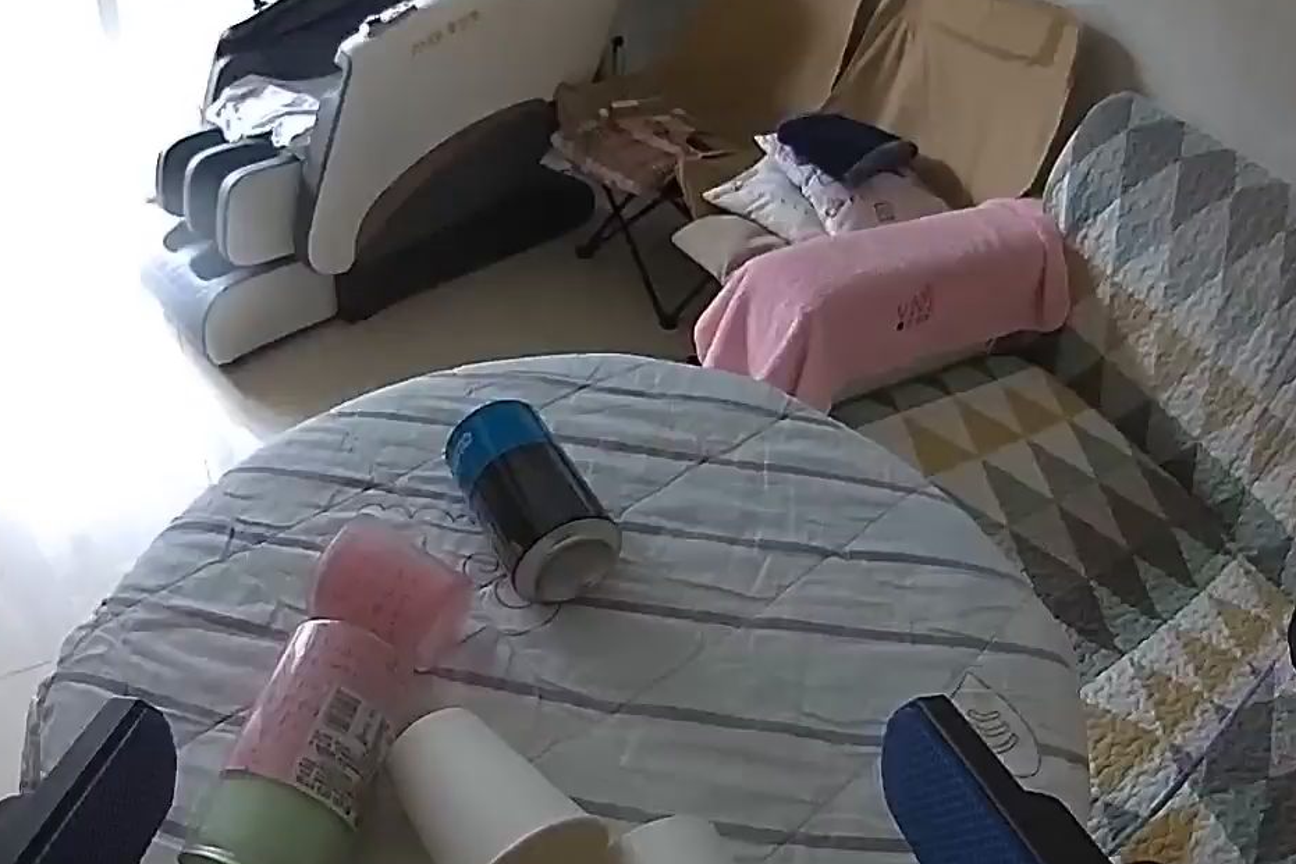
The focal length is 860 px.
Q1. Would swinging the camera left bring the pink cup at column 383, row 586 closer to the middle of the image?
A1. Yes.

Q2. If I add a logo on one half, which half makes it overlap the pink cup, right or left?
A2. Left.

